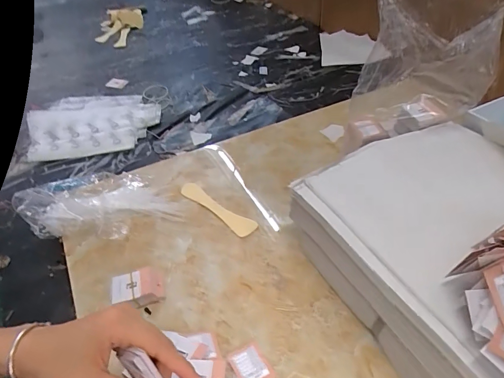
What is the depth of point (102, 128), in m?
0.778
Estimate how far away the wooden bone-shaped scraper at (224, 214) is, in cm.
58.6
